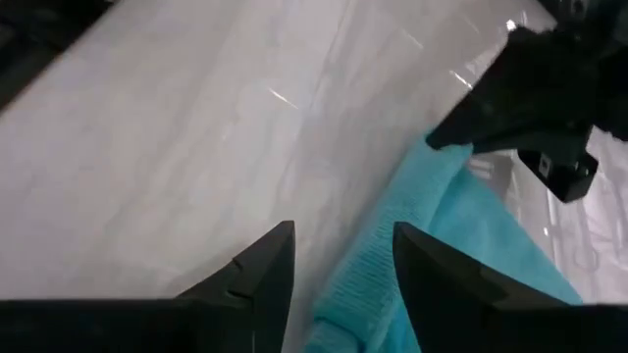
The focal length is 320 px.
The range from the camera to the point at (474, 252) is 19 cm.
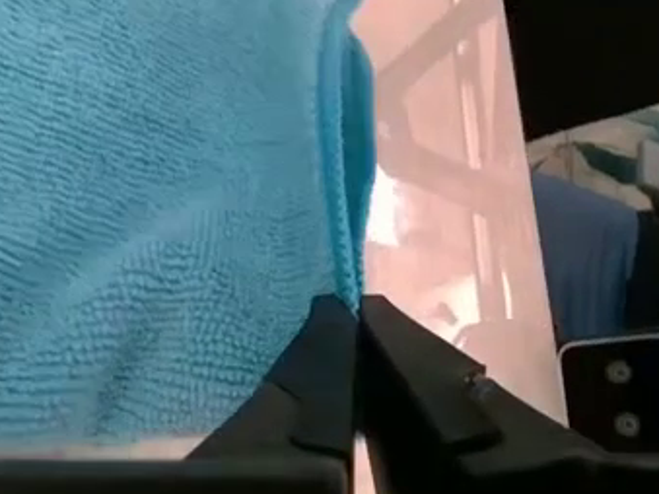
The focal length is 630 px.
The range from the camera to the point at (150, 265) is 13 cm.
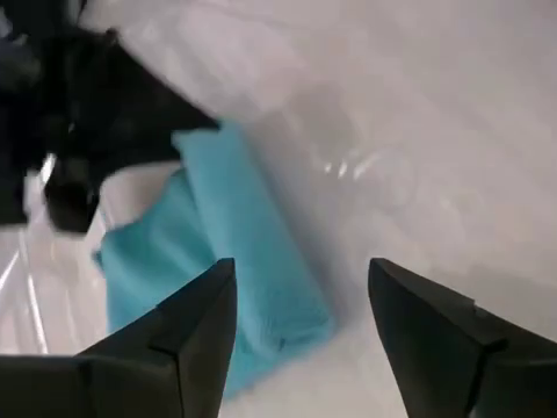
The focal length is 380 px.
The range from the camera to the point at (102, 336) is 32 cm.
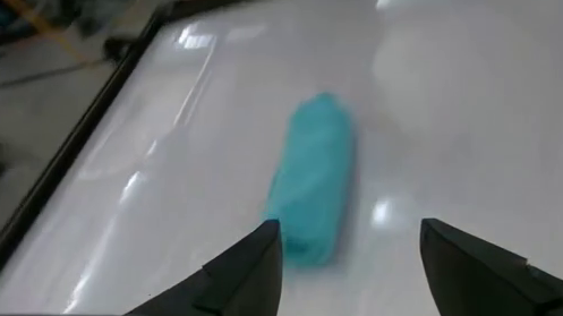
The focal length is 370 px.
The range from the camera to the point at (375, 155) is 35 cm.
